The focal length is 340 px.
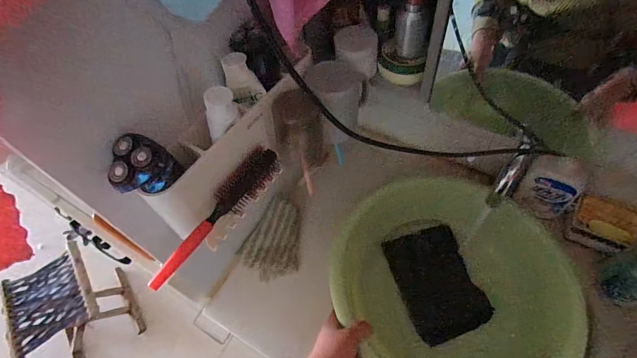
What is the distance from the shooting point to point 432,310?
0.576 m

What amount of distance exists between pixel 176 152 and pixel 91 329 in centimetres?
136.5

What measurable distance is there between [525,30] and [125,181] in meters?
0.821

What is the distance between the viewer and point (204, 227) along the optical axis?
0.417 metres

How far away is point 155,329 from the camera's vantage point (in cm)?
141.0

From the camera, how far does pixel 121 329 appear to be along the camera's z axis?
4.644 feet

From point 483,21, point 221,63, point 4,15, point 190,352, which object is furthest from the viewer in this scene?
point 190,352

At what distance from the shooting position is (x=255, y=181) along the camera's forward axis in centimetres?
45.7

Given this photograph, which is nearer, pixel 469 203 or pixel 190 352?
pixel 469 203

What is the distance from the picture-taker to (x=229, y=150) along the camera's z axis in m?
0.424

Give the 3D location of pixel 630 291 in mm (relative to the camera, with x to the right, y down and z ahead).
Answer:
(519, 187, 536)

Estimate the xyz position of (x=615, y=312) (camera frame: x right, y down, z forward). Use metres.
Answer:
(0.496, 0.223, 0.541)

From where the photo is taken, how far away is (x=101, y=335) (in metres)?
1.395

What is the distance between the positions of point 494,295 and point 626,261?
0.752ft

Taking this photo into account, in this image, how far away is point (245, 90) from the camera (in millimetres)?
430

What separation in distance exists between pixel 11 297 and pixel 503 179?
1521mm

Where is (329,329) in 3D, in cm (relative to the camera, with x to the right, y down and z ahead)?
(1.6, 20.2, 46.3)

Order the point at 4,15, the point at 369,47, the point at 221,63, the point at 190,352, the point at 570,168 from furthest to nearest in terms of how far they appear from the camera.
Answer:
the point at 190,352 → the point at 570,168 → the point at 369,47 → the point at 221,63 → the point at 4,15

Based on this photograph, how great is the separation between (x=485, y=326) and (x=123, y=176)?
1.803ft

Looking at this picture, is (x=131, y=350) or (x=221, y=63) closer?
(x=221, y=63)

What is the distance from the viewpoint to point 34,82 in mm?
289

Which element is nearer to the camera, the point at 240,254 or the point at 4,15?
the point at 4,15

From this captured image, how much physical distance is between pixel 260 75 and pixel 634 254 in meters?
0.668
